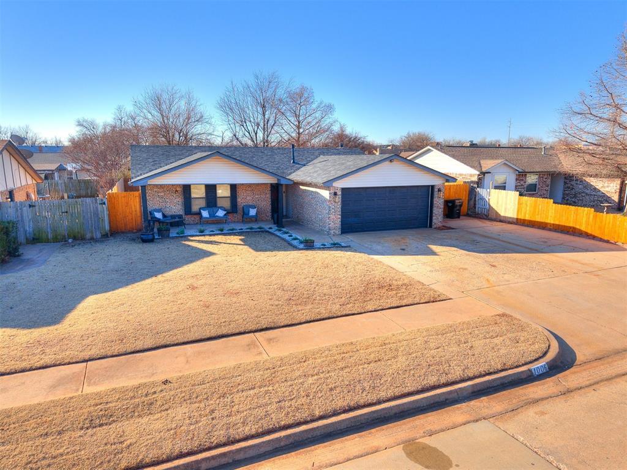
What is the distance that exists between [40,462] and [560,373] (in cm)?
751

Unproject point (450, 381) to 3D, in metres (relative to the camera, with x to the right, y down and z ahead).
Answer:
(2.09, 2.23, 5.94)

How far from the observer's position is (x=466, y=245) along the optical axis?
15711mm

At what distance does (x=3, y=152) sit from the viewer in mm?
18281

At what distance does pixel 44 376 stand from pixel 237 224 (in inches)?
558

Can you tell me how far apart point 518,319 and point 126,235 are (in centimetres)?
1591

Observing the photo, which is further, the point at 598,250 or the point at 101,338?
the point at 598,250

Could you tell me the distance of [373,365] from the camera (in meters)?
6.32

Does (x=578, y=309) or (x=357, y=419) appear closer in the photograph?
(x=357, y=419)

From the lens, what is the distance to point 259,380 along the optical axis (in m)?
5.83

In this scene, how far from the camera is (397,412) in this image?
543cm

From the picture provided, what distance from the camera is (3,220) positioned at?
14.9 meters

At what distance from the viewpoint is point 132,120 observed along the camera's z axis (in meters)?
46.3

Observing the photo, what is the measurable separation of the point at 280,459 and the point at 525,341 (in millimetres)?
5097

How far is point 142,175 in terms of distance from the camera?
749 inches

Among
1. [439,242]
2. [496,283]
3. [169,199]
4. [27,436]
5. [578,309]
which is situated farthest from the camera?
[169,199]

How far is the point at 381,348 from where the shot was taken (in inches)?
271

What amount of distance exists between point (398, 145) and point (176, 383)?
63.7 metres

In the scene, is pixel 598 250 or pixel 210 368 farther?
pixel 598 250

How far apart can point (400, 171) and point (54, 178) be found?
45.0m

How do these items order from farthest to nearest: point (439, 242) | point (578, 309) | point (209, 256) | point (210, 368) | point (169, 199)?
point (169, 199), point (439, 242), point (209, 256), point (578, 309), point (210, 368)

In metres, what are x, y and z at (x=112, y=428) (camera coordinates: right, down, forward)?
(-2.44, 2.36, 4.75)

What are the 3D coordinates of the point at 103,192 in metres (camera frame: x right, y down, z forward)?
(-18.98, -3.84, 35.16)
